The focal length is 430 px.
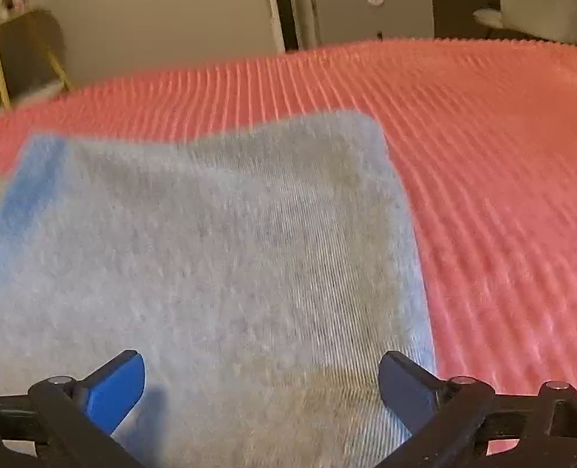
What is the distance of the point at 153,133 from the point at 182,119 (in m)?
0.04

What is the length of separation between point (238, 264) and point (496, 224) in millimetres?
173

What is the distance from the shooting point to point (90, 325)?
220mm

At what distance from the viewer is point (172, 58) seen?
185.3cm

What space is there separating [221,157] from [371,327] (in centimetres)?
17.2

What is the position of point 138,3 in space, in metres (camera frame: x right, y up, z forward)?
(-0.680, 1.094, 1.688)

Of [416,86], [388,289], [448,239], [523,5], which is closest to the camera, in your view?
[388,289]

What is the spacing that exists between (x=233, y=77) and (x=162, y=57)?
61.03 inches

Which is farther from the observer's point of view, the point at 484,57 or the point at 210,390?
the point at 484,57

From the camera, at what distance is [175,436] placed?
0.543ft

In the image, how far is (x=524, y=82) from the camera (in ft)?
1.53

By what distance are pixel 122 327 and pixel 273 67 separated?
0.45 meters

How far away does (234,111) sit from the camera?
444 mm

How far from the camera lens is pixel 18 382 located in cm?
18.7

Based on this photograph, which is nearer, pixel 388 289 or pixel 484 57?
pixel 388 289

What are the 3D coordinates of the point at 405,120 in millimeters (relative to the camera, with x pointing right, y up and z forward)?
(117, 112, 399)

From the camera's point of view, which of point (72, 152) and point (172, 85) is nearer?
point (72, 152)

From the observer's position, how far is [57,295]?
23.9cm

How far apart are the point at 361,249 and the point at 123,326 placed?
5.48 inches

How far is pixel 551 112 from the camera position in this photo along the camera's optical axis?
397 mm

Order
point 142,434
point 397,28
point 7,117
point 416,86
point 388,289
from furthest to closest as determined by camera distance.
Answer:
1. point 397,28
2. point 7,117
3. point 416,86
4. point 388,289
5. point 142,434

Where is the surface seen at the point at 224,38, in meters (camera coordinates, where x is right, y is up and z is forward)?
(-0.284, 0.912, 1.806)

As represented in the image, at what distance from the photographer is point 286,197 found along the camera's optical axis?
0.27 m
